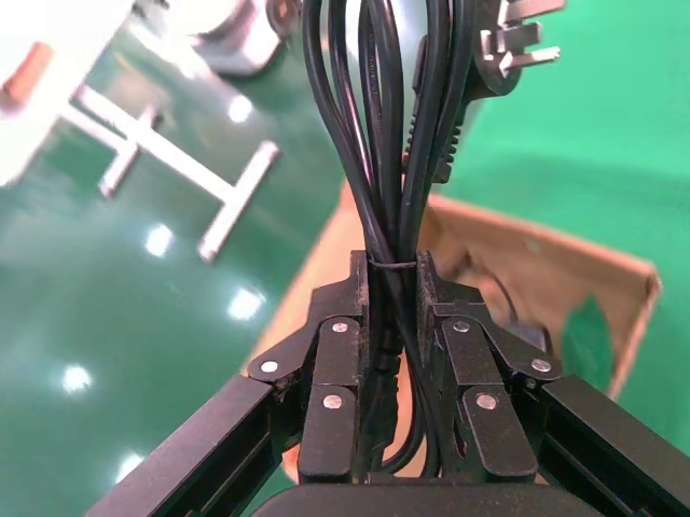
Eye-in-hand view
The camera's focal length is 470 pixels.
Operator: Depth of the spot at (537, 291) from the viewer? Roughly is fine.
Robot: Approx. 34 centimeters.
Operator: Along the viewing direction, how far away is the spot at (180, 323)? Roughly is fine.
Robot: Approx. 126 centimeters.
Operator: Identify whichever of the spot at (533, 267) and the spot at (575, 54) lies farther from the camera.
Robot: The spot at (575, 54).
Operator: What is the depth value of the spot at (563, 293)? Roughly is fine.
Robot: Approx. 33 centimeters.
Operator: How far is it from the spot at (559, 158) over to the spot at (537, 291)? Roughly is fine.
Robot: Approx. 12 centimeters.
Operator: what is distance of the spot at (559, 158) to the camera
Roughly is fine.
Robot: Approx. 38 centimeters.
